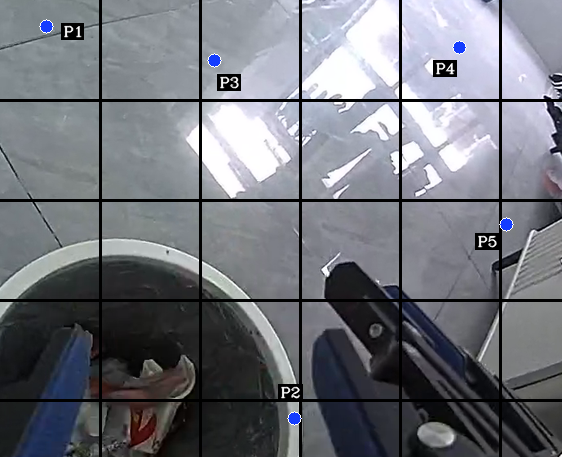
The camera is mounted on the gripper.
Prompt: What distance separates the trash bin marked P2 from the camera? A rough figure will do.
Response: 374 mm

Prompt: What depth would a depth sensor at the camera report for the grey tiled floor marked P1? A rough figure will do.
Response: 713 mm

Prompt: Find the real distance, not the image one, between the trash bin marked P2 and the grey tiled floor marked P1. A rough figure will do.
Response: 711 mm

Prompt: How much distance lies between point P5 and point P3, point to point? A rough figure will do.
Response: 1009 mm

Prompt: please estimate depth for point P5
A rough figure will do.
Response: 1423 mm

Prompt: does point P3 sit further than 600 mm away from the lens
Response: yes

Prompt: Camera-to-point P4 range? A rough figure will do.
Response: 1918 mm

